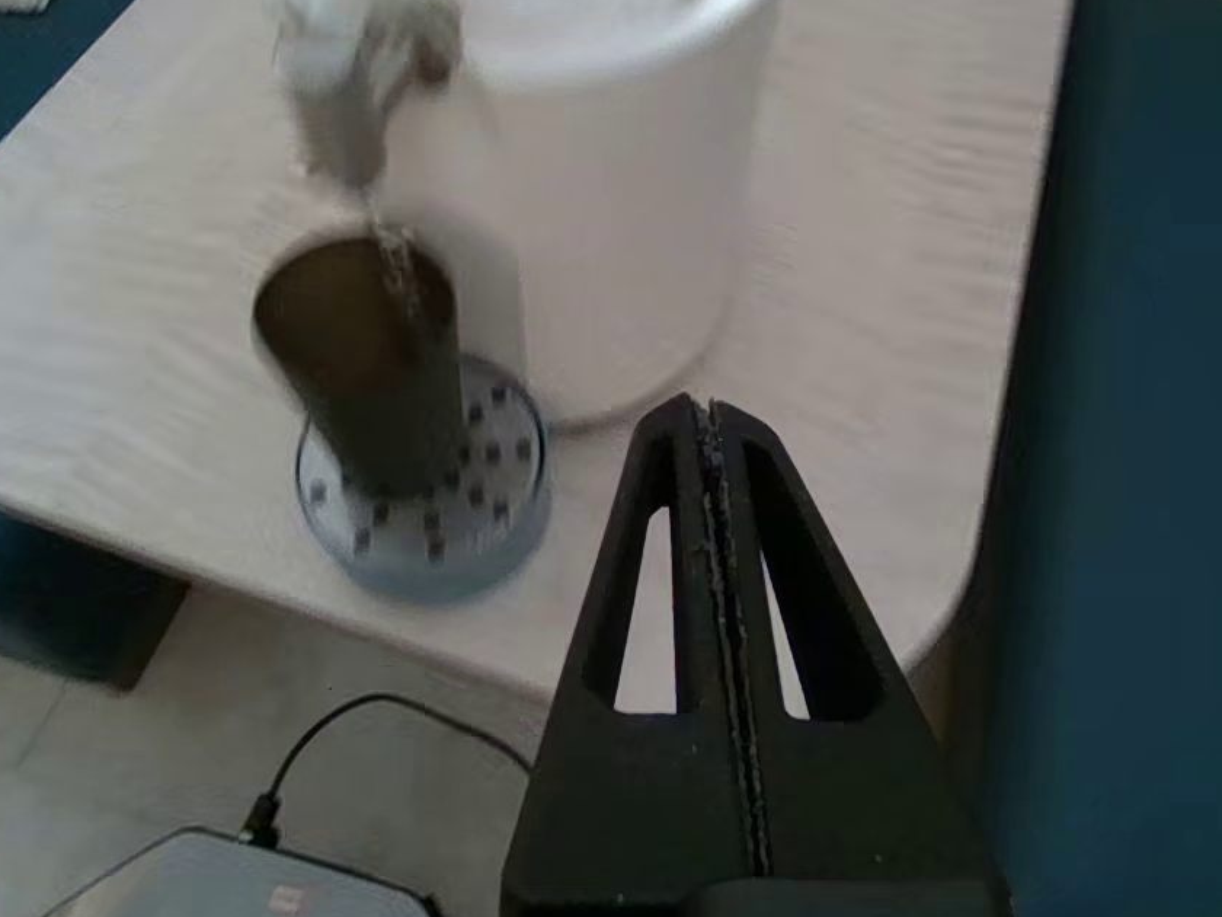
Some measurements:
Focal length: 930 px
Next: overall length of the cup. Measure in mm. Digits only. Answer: 108
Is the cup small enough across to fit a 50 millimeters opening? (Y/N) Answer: N
